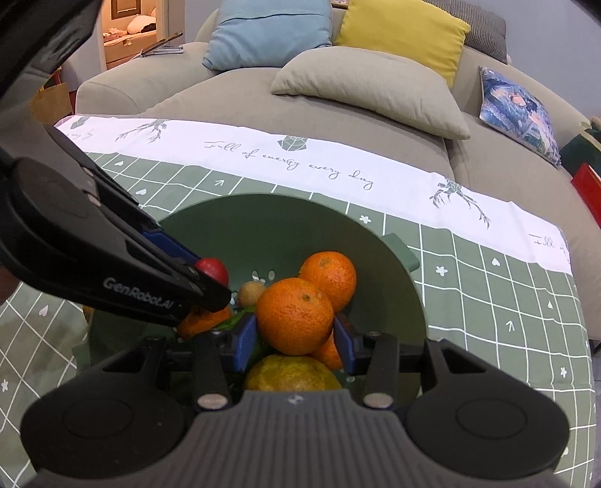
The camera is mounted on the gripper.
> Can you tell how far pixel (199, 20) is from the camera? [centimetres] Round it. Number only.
105
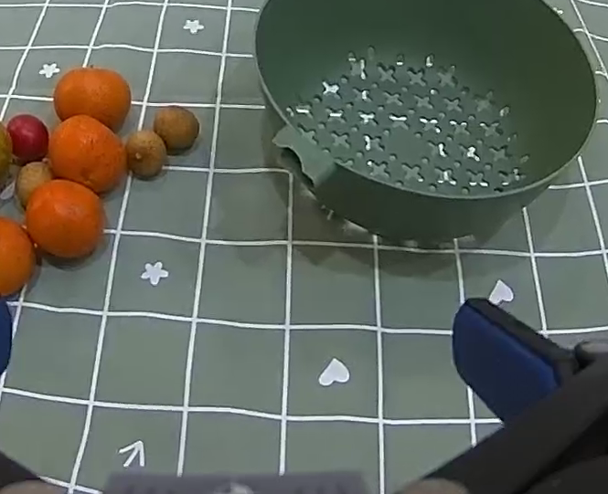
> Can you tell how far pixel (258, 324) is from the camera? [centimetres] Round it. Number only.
35
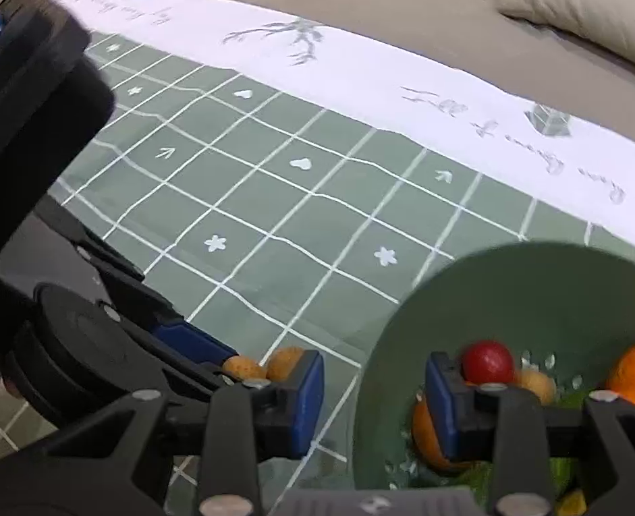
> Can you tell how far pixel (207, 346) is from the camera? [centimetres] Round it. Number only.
23
